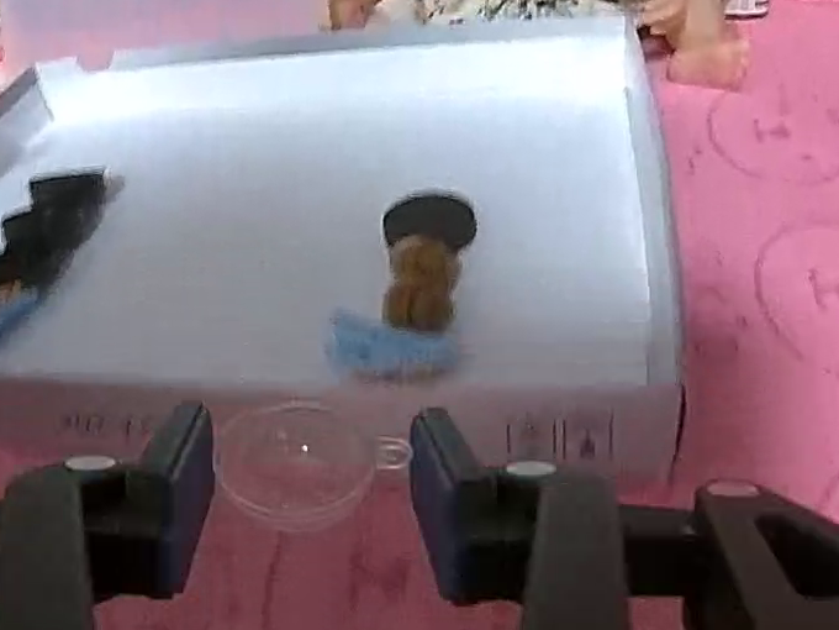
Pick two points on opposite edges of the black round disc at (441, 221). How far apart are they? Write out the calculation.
Actual size ≈ 3.3 cm
Endpoints: (384, 217), (475, 224)
Size in pixels = √((475 − 384)² + (224 − 217)²) = 91 px
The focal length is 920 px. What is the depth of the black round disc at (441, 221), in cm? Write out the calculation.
Depth = focal length × actual size ÷ size in pixels = 920 × 3.3 ÷ 91 = 33.4 cm
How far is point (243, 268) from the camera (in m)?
0.327
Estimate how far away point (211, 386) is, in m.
0.230
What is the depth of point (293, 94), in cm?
42.4
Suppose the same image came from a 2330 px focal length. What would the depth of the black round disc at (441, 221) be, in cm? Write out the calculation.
Depth = focal length × actual size ÷ size in pixels = 2330 × 3.3 ÷ 91 = 84.5 cm
